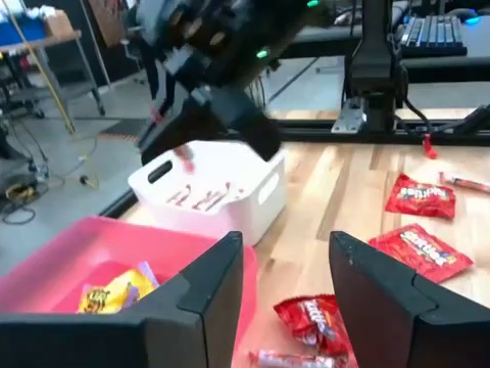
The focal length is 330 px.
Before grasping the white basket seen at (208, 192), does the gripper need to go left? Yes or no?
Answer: yes
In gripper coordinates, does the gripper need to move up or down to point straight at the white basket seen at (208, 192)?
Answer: down
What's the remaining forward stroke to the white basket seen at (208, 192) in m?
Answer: 0.405m
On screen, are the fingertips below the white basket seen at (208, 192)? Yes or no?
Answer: yes
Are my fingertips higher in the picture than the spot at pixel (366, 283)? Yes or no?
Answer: yes
